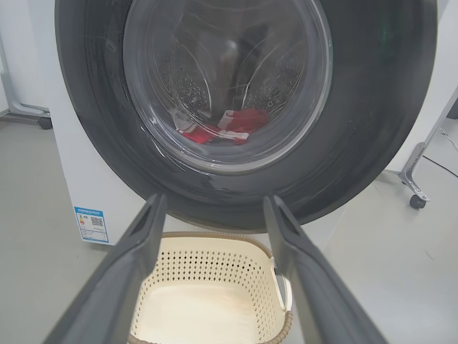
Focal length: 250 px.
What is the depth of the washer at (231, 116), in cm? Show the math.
Real size ≈ 54.3 cm
Opposite edges: (52, 116), (416, 116)
Apparent size = 416 − 52 = 364 px
Depth = focal length × real size / apparent size = 250 × 54.3 / 364 = 37.3 cm
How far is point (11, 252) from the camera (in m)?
0.566
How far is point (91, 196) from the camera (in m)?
0.515
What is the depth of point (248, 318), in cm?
51.7
